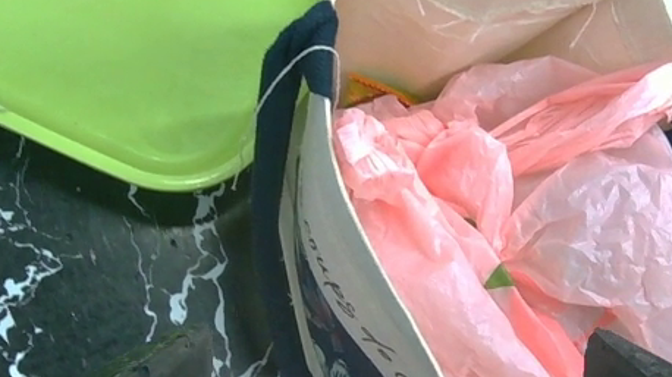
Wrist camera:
[request] Would the grocery bag at pixel column 558, row 203 remain out ahead of the end effector after it moves 5.7 cm forward?
[reply] Yes.
[request] how far is the grocery bag at pixel column 558, row 203 off the gripper centerline, left or right?
[reply] 7.1 cm to the right.
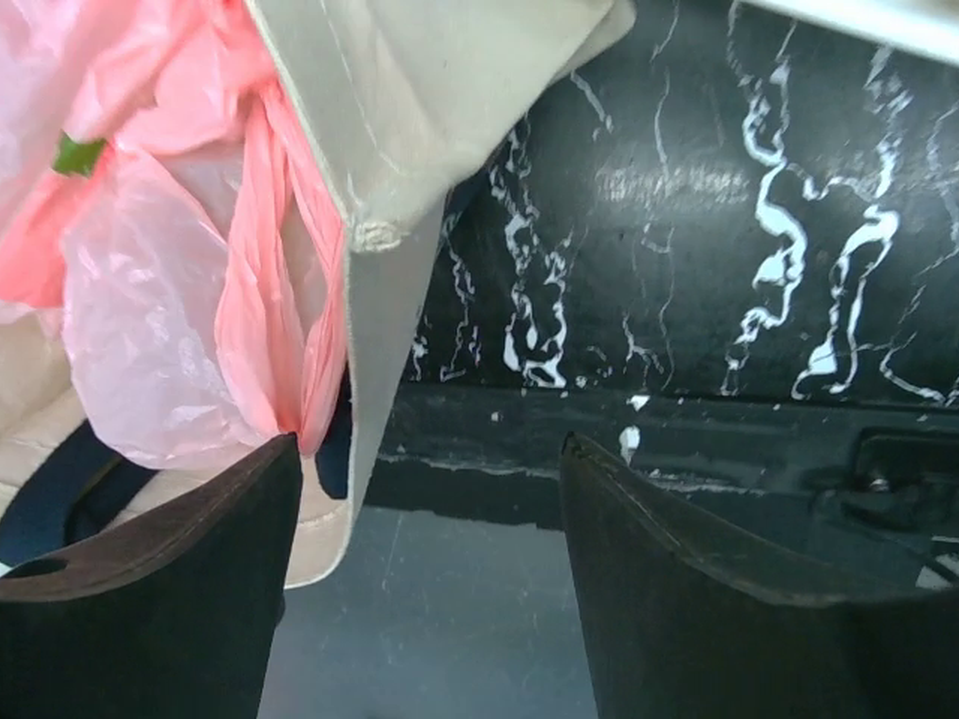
[request] Would the green scrap at pixel column 75, row 152 remain out ahead of the end effector after it moves 20 cm forward?
[reply] No.
[request] how far is the green scrap at pixel column 75, row 152 off the gripper centerline, left or right?
[reply] 10.9 cm to the left.
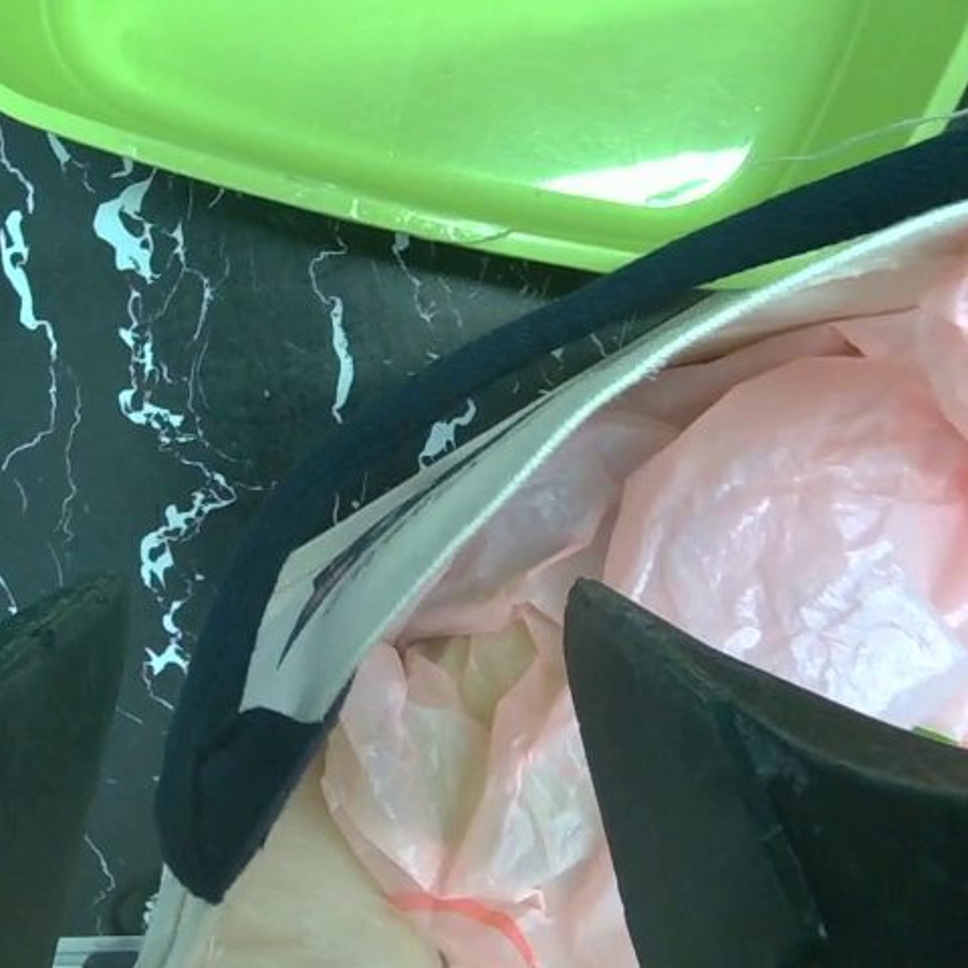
[request] Would the lime tray at pixel column 464, row 99 remain out ahead of the end effector after it moves 51 cm forward?
[reply] No.
[request] how far is the lime tray at pixel column 464, row 99 off the gripper centerline, left or right?
[reply] 4.7 cm to the right.
